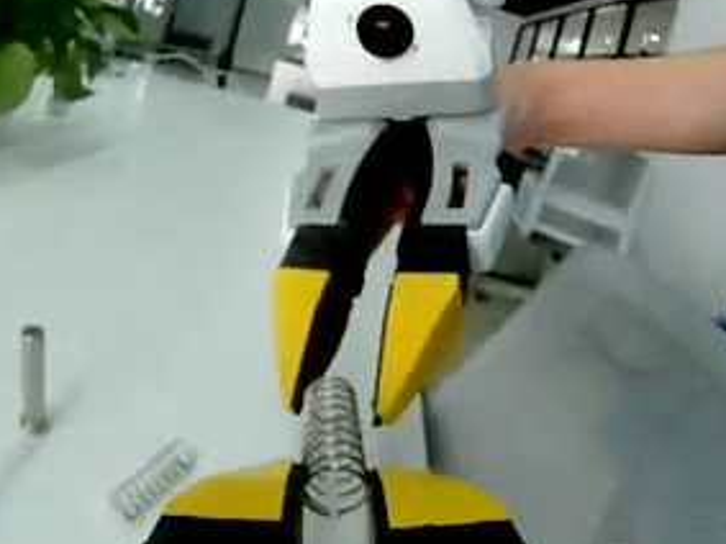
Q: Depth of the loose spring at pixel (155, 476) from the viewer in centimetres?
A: 22.3 cm
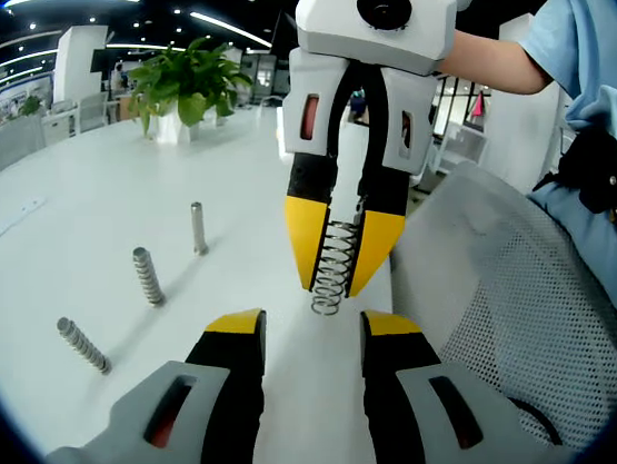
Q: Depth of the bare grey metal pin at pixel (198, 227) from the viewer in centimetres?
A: 21.9 cm
